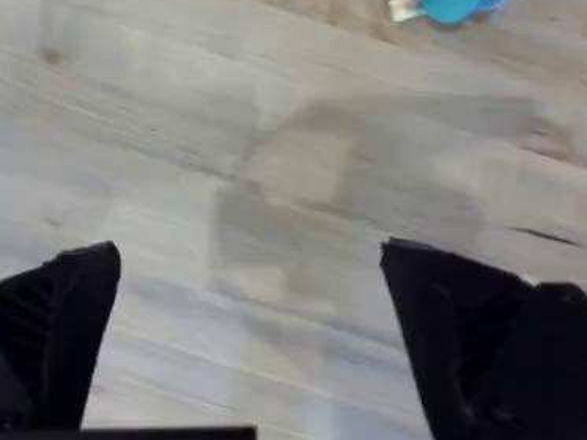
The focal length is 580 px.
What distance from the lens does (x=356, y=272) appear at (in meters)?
0.463

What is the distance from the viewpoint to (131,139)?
441 mm

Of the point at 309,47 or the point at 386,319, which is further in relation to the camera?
the point at 386,319

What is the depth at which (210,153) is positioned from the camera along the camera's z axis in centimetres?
44.5

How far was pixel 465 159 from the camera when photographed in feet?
1.486

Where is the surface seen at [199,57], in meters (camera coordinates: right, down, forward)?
(-0.072, -0.125, 0.434)

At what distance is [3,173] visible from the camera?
44.1 cm

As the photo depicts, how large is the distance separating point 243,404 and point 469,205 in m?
0.243

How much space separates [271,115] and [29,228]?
0.215m

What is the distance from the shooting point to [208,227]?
45.4 cm

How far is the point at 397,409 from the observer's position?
48.1 centimetres

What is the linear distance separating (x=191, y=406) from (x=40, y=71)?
297 millimetres

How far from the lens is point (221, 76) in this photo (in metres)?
0.436

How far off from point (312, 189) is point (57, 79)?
216 millimetres

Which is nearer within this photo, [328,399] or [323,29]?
[323,29]

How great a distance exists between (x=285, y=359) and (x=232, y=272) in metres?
0.084

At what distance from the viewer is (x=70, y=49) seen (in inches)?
16.88

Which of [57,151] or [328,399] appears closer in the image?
[57,151]

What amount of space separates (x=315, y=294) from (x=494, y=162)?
0.172 metres

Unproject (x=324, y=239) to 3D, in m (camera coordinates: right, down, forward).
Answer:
(0.024, 0.016, 0.459)

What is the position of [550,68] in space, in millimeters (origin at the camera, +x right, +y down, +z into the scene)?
(190, -114, 445)
